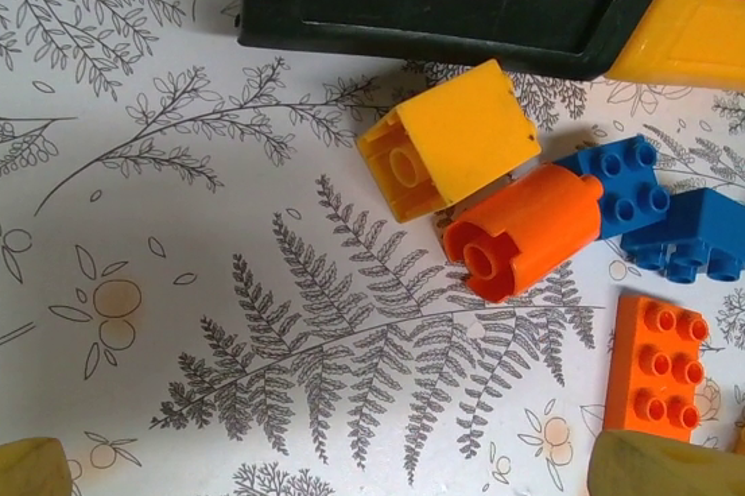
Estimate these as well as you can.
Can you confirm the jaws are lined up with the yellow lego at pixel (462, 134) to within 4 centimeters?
No.
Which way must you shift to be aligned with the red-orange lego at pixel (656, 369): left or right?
Right.
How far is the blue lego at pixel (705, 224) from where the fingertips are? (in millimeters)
Roughly 159 millimeters.
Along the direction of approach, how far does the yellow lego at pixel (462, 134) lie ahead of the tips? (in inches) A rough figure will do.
Roughly 3 inches.
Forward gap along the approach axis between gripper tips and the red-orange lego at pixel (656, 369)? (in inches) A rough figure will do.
Roughly 3 inches.
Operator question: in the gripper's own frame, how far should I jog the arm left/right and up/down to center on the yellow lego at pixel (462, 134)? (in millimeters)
Right by 39 millimeters / up by 40 millimeters.
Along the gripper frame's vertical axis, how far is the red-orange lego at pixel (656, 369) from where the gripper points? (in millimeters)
Down by 45 millimeters.
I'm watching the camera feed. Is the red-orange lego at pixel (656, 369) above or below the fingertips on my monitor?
Above.
